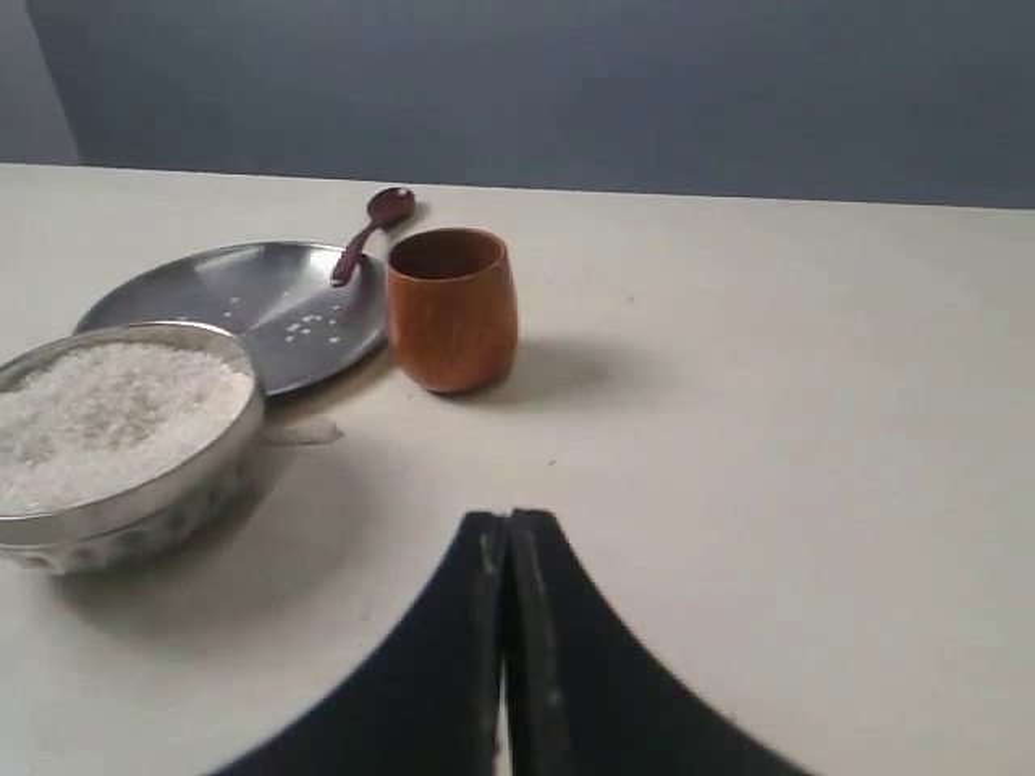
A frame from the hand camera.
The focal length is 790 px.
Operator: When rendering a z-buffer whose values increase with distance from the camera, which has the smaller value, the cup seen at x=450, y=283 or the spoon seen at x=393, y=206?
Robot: The cup
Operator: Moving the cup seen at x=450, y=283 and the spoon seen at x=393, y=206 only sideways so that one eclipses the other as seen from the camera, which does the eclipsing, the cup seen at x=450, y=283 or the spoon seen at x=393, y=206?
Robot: The cup
